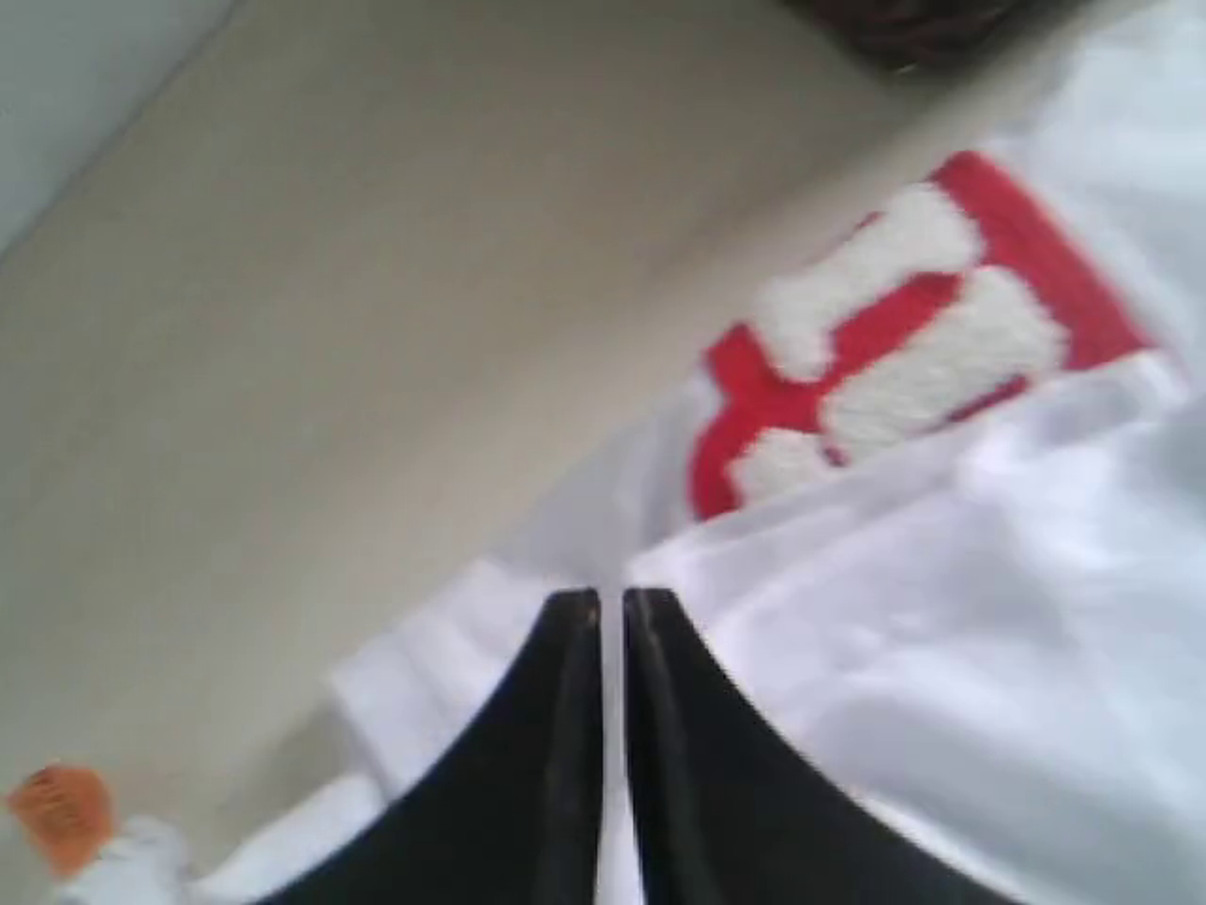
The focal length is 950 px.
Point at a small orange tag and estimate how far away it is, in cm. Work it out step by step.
Position in the image: (57, 811)
Edges: (39, 771), (95, 854)
Size in the image = √((95 - 39)² + (854 - 771)²) = 100 px
Real size ≈ 2.6 cm
Distance = focal length × real size / size in the image = 950 × 2.6 / 100 = 24.7 cm
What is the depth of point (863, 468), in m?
0.192
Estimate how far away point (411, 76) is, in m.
0.302
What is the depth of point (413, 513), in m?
0.246
